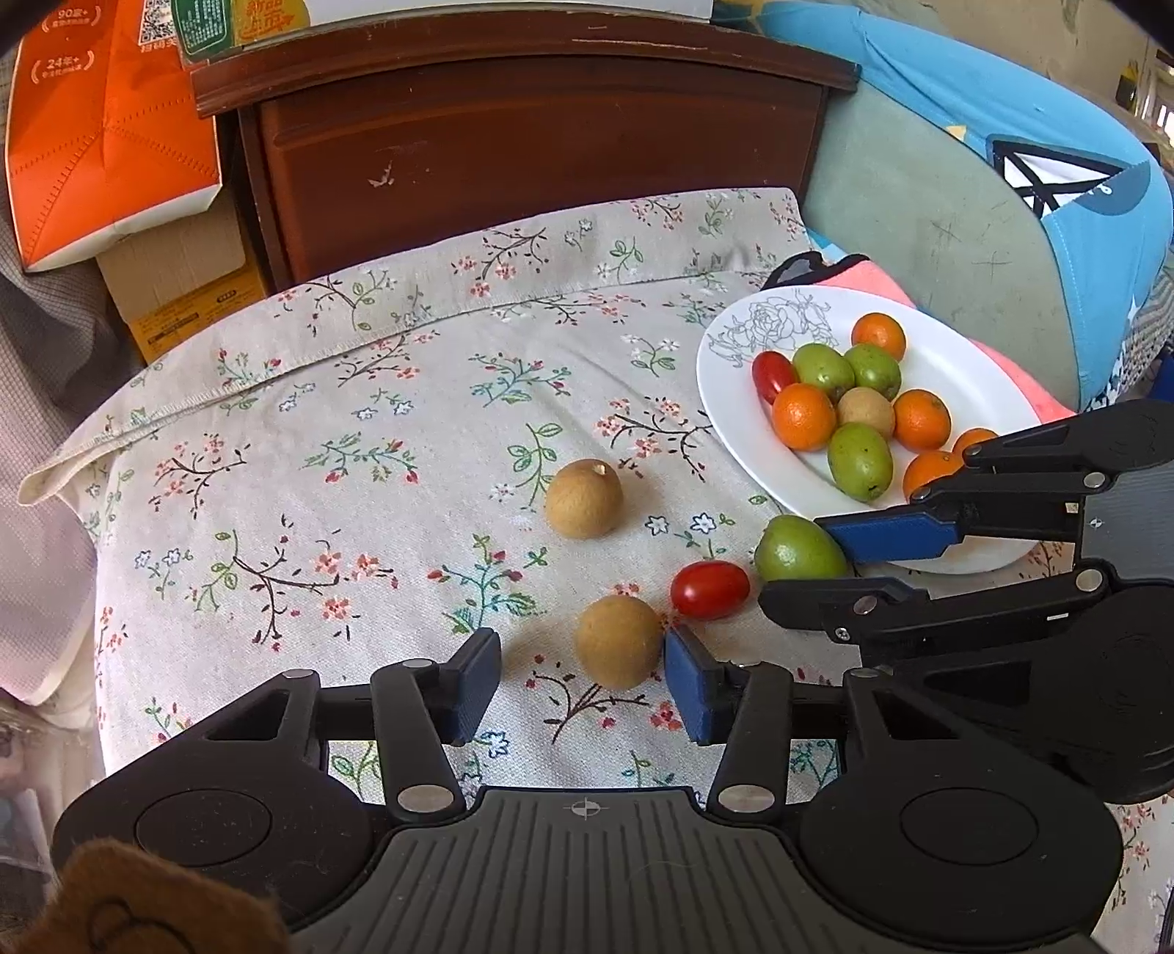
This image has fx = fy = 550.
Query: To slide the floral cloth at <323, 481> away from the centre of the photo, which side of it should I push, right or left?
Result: right
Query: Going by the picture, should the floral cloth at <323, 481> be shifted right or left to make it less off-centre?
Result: right
